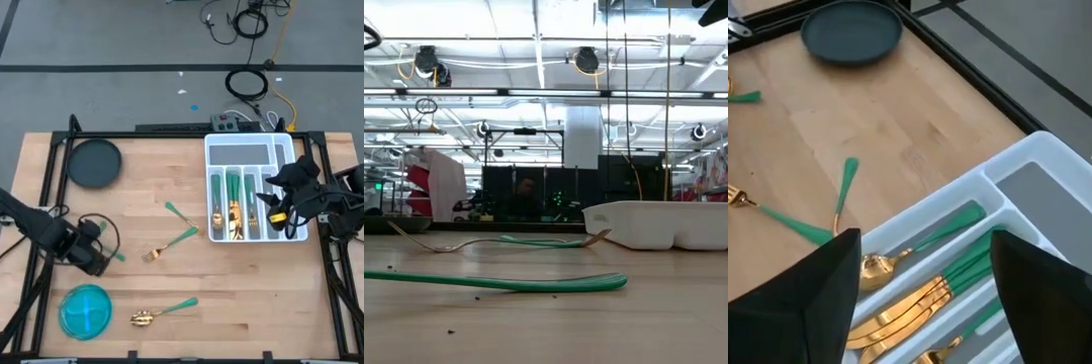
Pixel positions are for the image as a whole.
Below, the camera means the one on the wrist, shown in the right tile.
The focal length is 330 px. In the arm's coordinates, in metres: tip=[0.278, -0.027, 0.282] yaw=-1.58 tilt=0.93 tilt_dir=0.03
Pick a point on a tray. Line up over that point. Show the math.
Tray: at (1077, 203)
Going straight down, the gripper lands at: (920, 343)
Error right in the picture ≈ 0.219 m
Error up in the picture ≈ 0.176 m
Picture right, in the arm's axes = (cos(yaw), sin(yaw)) = (cos(-1.58), sin(-1.58)) = (-0.009, -1.000)
Picture up, in the arm's axes = (-sin(yaw), cos(yaw)) = (1.000, -0.009)
Move = error right × picture right + error up × picture up = 0.219 × (-0.009, -1.000) + 0.176 × (1.000, -0.009) = (0.174, -0.221) m
New position = tip + move = (0.278, -0.027) + (0.174, -0.221) = (0.452, -0.248) m
Length of the move = √(0.174² + (-0.221)²) = 0.281 m
Already lined up (within 0.02 m)? 0.281 ≥ 0.02, so no
